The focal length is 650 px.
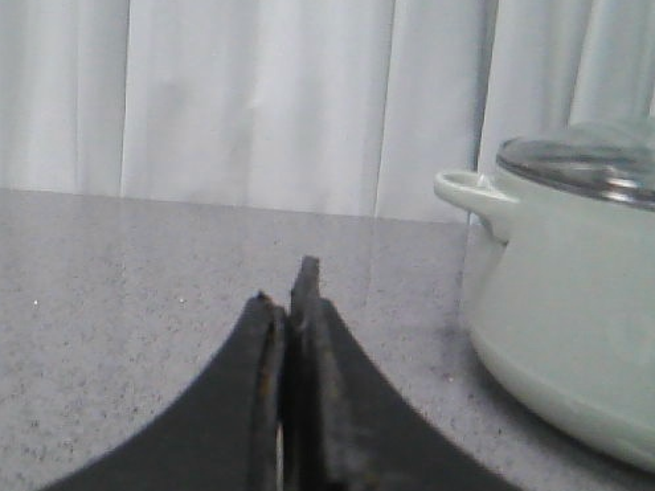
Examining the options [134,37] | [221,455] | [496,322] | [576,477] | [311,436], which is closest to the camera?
[221,455]

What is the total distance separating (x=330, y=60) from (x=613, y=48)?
0.321 m

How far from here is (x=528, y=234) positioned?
13.53 inches

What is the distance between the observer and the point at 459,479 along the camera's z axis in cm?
6.7

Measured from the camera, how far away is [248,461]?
2.66 inches

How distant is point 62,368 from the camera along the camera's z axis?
38.3 centimetres

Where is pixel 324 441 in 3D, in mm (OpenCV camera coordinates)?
(0, 23, 79)

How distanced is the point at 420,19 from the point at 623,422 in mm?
537

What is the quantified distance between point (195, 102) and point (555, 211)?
1.756 feet

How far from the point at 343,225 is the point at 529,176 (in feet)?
1.392

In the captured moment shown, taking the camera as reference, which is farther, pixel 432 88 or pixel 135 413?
pixel 432 88

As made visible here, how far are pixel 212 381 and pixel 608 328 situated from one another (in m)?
0.266

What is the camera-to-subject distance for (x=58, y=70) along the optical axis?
746 mm

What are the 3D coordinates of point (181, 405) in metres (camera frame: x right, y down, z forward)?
(-0.018, 0.019, 0.080)

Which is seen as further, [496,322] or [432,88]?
[432,88]

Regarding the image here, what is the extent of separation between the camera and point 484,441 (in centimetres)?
35.1

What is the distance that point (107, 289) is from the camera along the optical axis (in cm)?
51.0

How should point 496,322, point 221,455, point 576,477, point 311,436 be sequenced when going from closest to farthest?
point 221,455, point 311,436, point 576,477, point 496,322

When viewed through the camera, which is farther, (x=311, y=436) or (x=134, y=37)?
(x=134, y=37)

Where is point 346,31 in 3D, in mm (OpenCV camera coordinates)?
(22, -247, 736)

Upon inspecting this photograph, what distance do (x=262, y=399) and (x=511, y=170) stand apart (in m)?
0.306

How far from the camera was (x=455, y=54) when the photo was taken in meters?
0.746

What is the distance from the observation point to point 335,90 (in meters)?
0.758
